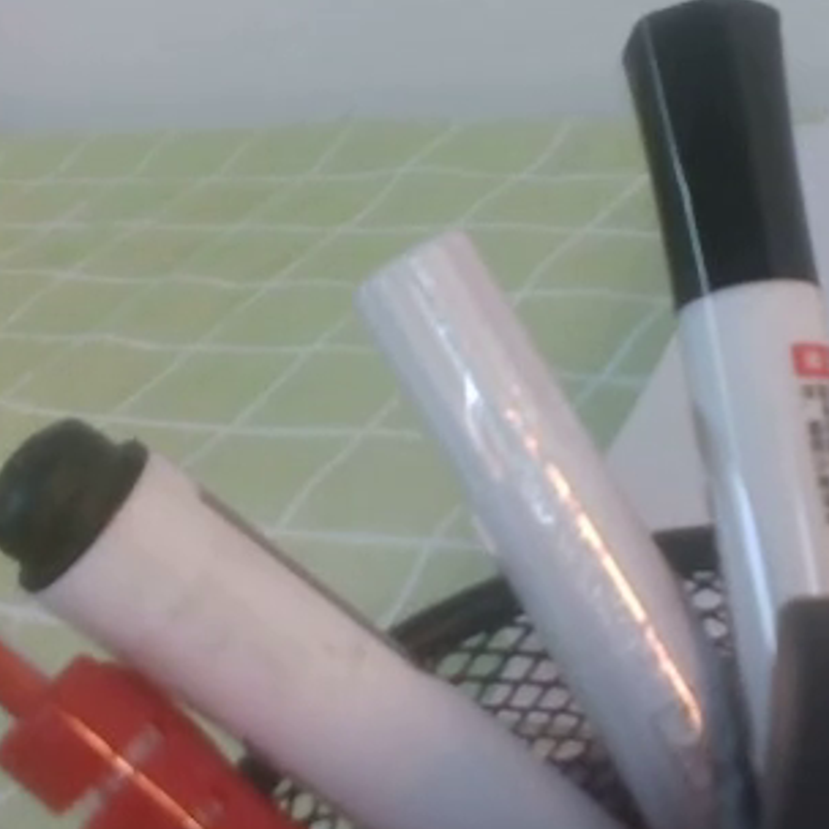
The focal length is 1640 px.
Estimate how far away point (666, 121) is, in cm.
15.7
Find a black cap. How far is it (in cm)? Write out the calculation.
Position in the image: (704, 66)
Endpoints: (694, 1), (746, 282)
Span in the image = √((746 − 694)² + (282 − 1)²) = 286 px
Actual span ≈ 2.8 cm
Distance = focal length × actual span ÷ span in the image = 1640 × 2.8 ÷ 286 = 16.1 cm
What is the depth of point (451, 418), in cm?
13.9
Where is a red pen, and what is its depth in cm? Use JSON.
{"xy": [99, 740], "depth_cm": 12.7}
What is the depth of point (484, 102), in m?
0.594
